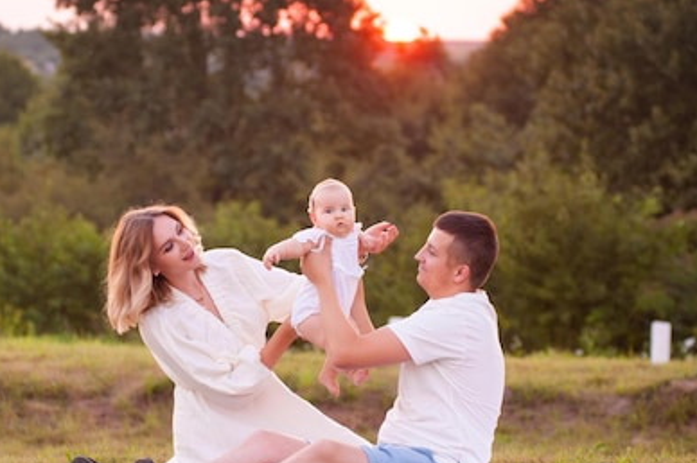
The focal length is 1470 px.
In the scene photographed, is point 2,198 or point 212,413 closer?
point 212,413

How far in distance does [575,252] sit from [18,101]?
5706cm

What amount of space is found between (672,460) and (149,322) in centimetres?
364

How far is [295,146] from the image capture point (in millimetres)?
41638

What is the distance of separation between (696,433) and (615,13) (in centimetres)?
2104

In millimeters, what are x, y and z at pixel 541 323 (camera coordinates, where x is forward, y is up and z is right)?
(21891, -1370, 2861)

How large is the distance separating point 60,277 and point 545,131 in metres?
13.3

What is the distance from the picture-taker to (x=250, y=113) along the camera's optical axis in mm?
41877

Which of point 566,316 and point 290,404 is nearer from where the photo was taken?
point 290,404

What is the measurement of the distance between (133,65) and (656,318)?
25.0 meters

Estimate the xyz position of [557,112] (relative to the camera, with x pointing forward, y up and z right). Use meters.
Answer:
(32.63, 2.64, 4.63)

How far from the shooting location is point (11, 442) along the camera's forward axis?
11887 millimetres

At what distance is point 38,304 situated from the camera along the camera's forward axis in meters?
24.0

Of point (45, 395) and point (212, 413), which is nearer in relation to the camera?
point (212, 413)

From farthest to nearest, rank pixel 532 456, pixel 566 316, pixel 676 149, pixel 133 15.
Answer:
pixel 133 15 → pixel 676 149 → pixel 566 316 → pixel 532 456

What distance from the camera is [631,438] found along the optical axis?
12387mm

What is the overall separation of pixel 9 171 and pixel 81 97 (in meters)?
12.5

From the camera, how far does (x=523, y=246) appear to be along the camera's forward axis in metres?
21.9

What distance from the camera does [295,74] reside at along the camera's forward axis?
44.2m

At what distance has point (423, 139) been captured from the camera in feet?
178

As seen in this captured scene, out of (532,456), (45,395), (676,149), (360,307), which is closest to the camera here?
(360,307)

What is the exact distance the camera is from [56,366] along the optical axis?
1362 centimetres

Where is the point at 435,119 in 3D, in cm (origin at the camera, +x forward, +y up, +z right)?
(5521, 421, 327)
